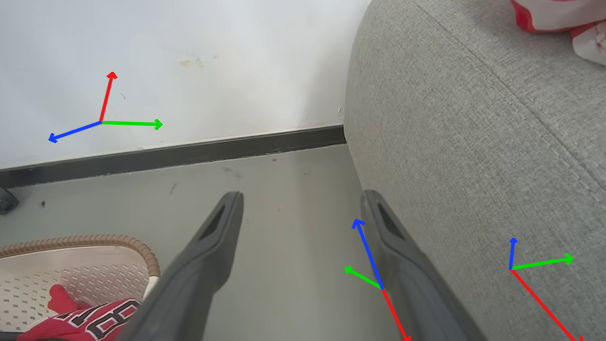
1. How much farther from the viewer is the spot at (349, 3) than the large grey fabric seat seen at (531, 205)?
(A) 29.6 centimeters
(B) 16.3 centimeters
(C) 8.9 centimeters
(A)
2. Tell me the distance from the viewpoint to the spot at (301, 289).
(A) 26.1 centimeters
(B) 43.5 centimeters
(B)
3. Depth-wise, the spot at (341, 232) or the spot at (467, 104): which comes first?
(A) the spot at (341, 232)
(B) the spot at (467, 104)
(B)
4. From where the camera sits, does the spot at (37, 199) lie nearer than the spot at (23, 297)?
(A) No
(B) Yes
(A)
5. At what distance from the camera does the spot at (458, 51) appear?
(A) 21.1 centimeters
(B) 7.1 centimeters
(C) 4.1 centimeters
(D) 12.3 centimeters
(A)
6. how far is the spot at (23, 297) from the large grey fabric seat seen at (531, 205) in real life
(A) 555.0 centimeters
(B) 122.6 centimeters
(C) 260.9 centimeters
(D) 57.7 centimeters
(D)
